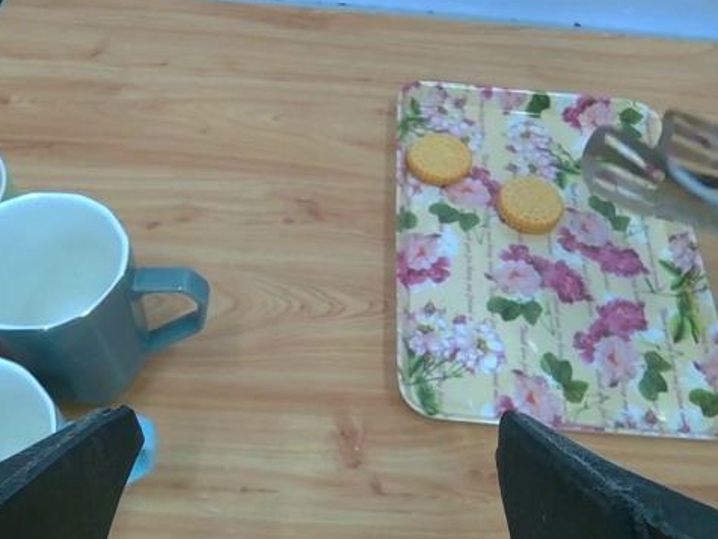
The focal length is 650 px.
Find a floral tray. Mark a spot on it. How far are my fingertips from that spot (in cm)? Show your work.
Where the fingertips would meet: at (308, 424), depth ≈ 14.9 cm
Floral tray: at (558, 326), depth ≈ 43.1 cm
Ahead = object depth - fingertip depth = 43.1 - 14.9 = 28.2 cm
Right of the fingertips ≈ 16.3 cm
Down from the fingertips ≈ -3.1 cm
Straight-line distance = √(ahead² + right² + down²) = √(28.2² + 16.3² + (-3.1)²) = 32.7 cm
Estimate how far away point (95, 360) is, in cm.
33.3
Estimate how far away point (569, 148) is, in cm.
51.6
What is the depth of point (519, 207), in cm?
46.7
